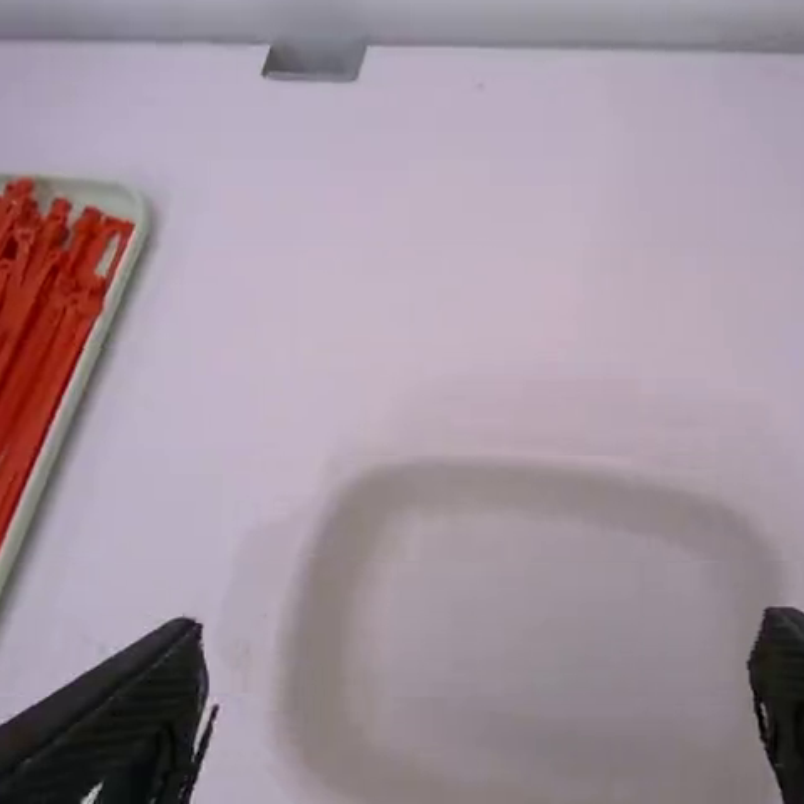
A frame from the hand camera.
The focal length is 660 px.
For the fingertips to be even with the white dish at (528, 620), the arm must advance 5.5 in.
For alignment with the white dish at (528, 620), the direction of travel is right.
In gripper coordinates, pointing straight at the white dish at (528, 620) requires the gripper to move down.
